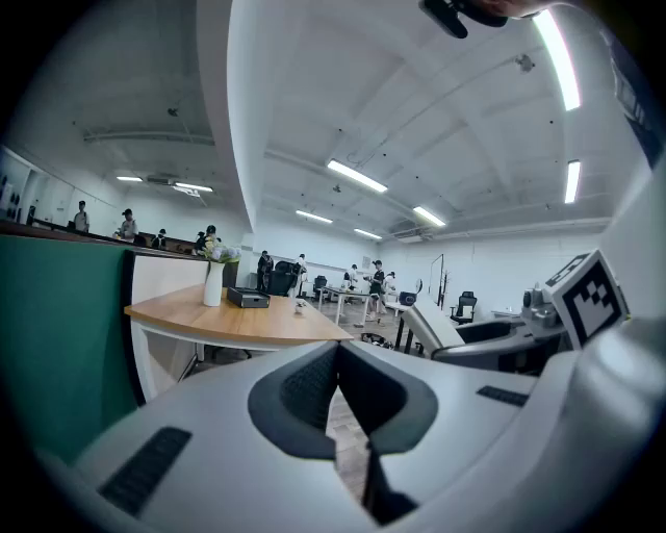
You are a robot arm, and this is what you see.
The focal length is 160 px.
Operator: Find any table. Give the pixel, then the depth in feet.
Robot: 240,321, 2 feet
